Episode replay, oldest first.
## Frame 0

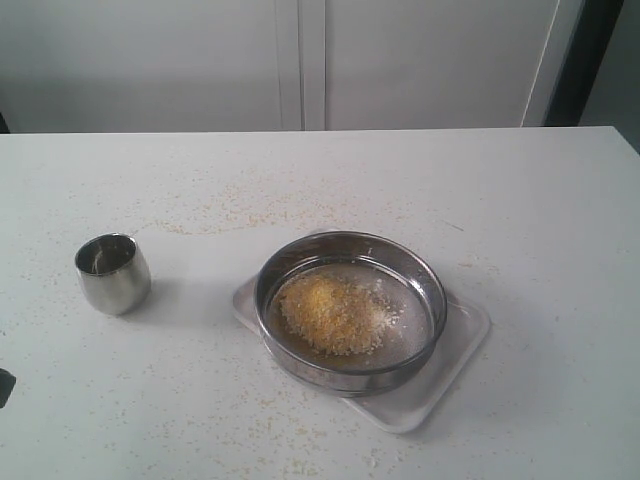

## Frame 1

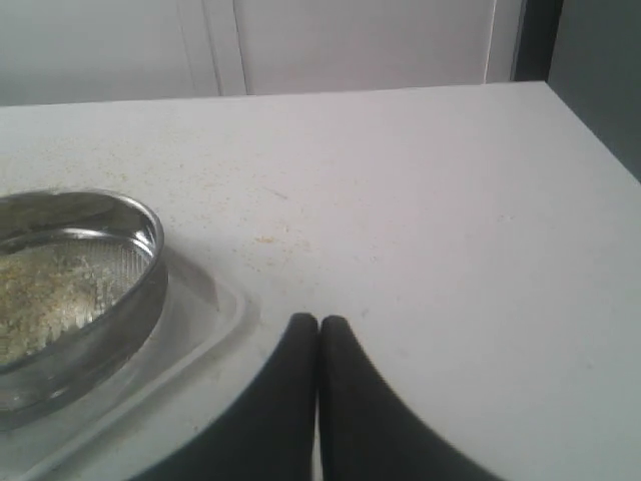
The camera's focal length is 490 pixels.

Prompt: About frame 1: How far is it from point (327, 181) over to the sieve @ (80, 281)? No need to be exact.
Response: 24 centimetres

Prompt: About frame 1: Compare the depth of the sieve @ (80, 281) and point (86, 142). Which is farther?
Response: Point (86, 142)

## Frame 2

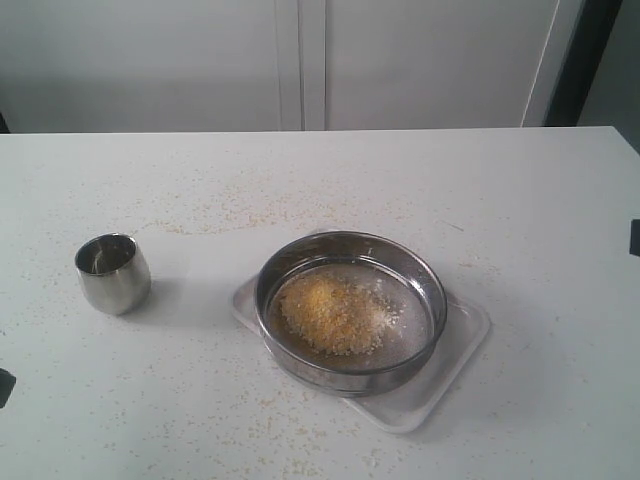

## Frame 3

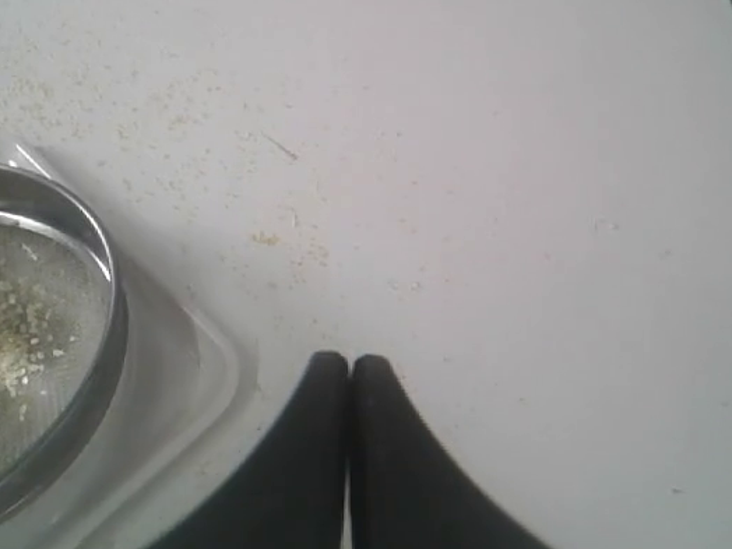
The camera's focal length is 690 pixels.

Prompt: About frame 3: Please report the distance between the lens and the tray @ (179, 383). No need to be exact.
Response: 36 centimetres

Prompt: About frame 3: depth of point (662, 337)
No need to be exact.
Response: 39 centimetres

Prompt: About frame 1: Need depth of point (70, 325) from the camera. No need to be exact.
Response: 33 centimetres

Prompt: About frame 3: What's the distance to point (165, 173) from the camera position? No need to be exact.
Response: 43 centimetres

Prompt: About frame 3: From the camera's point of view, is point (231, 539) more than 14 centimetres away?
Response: No

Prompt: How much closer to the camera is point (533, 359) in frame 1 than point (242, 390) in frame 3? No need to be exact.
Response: 5 centimetres

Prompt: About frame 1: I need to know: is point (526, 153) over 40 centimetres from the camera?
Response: Yes

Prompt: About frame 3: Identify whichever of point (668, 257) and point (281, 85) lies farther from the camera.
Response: Point (281, 85)

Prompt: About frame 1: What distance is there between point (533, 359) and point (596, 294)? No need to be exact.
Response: 8 centimetres

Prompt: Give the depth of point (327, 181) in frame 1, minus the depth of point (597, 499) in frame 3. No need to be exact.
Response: 15 centimetres

